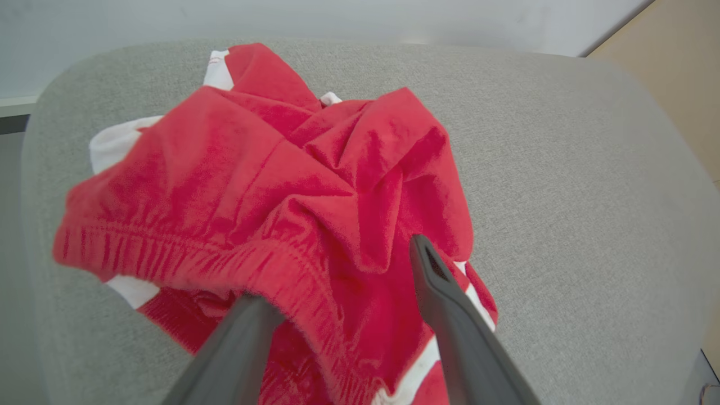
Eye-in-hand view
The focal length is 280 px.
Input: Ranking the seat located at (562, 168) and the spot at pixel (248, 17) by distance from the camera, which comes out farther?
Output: the spot at pixel (248, 17)
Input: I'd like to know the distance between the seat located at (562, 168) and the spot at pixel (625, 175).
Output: approx. 9.8 cm
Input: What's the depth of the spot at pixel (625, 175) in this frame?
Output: approx. 26.3 cm
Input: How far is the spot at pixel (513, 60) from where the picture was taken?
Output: approx. 29.2 cm
